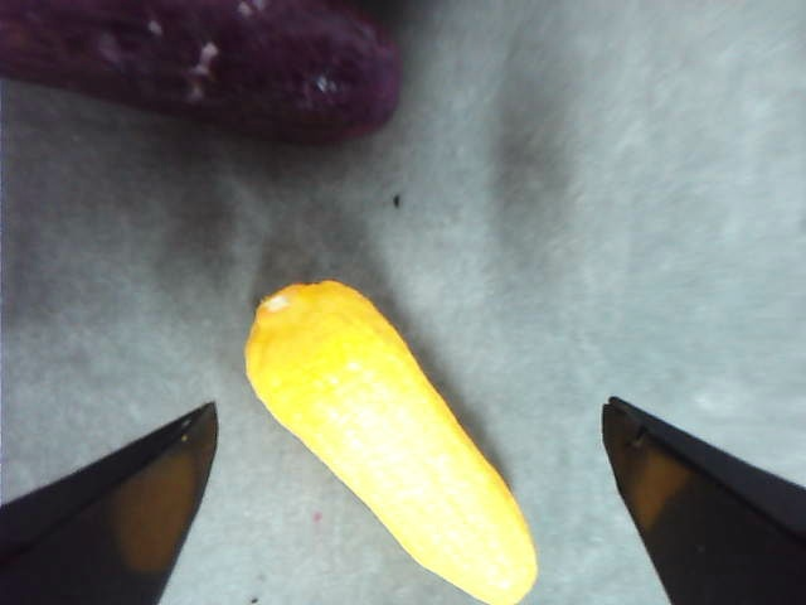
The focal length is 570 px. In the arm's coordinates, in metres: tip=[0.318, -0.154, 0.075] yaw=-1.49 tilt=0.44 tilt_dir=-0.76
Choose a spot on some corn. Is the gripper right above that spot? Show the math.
Corn: pixel (384, 435)
Where the gripper would land: (383, 396)
Gap right in the picture ≈ 0.000 m
Gap up in the picture ≈ -0.011 m
Picture right, in the arm's axes = (cos(yaw), sin(yaw)) = (cos(-1.49), sin(-1.49)) = (0.081, -0.997)
Picture up, in the arm's axes = (-sin(yaw), cos(yaw)) = (0.997, 0.081)
Move = gap right · picture right + gap up · picture up = 0.000 · (0.081, -0.997) + (-0.011) · (0.997, 0.081) = (-0.011, -0.001) m
Target = tip + move = (0.318, -0.154) + (-0.011, -0.001) = (0.307, -0.155) m
Distance to move = √((-0.011)² + (-0.001)²) = 0.011 m
Lined up (within 0.02 m)? 0.011 < 0.02, so yes
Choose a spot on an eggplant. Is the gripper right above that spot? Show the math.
Eggplant: pixel (200, 62)
Where the gripper would land: (383, 396)
Gap right in the picture ≈ -0.044 m
Gap up in the picture ≈ 0.085 m
Picture right, in the arm's axes = (cos(yaw), sin(yaw)) = (cos(-1.49), sin(-1.49)) = (0.081, -0.997)
Picture up, in the arm's axes = (-sin(yaw), cos(yaw)) = (0.997, 0.081)
Move = gap right · picture right + gap up · picture up = -0.044 · (0.081, -0.997) + 0.085 · (0.997, 0.081) = (0.081, 0.051) m
Target = tip + move = (0.318, -0.154) + (0.081, 0.051) = (0.399, -0.103) m
Distance to move = √(0.081² + 0.051²) = 0.096 m
Lined up (within 0.02 m)? 0.096 ≥ 0.02, so no
